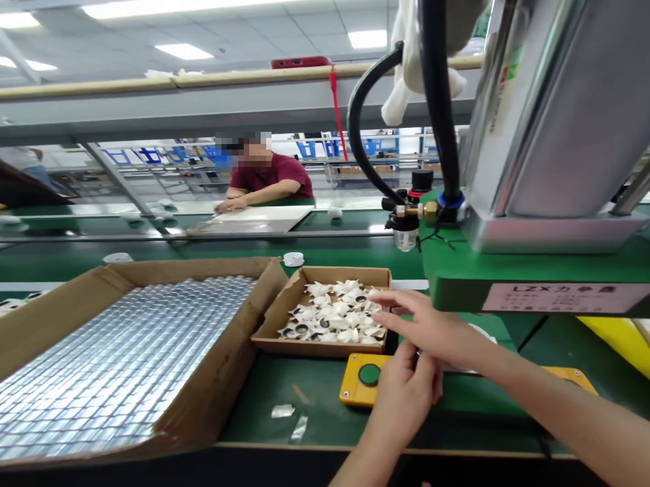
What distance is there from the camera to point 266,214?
1156mm

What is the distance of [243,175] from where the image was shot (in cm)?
157.9

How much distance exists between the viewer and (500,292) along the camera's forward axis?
88 millimetres

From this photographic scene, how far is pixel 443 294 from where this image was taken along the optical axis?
0.103 meters

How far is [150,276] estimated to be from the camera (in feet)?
2.045

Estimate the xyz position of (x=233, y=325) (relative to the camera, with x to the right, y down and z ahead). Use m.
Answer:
(-0.122, 0.156, 0.347)

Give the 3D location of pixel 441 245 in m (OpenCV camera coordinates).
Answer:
(0.069, 0.002, 0.115)

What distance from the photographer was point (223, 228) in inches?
40.35

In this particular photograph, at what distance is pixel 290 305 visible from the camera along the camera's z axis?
47.2 centimetres

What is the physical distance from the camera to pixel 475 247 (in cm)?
10.4

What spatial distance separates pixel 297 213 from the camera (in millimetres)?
1102

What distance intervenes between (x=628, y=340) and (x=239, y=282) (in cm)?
69.7

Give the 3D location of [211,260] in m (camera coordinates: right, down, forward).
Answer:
(-0.244, 0.051, 0.561)
